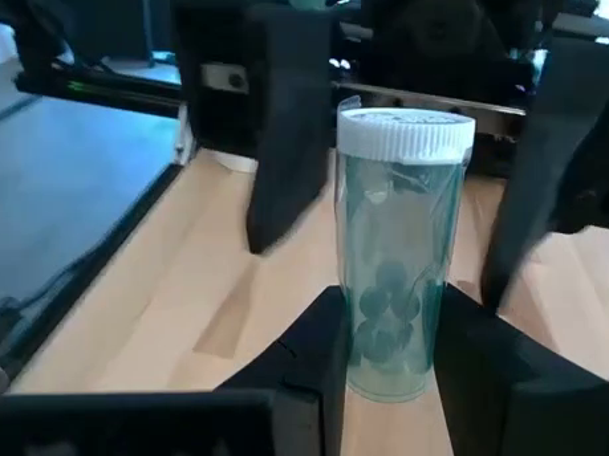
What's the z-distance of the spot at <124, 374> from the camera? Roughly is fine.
12 in.

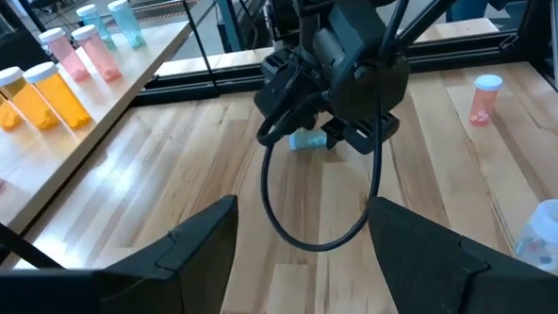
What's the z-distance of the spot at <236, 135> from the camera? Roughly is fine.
20 in.

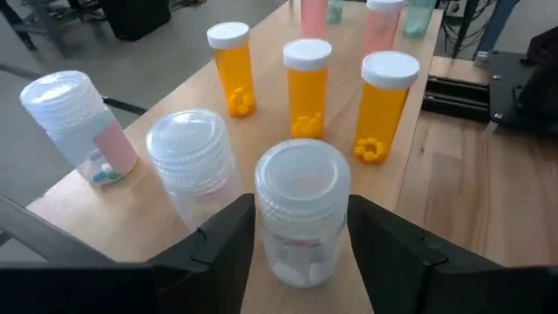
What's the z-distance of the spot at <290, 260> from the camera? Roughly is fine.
5 in.

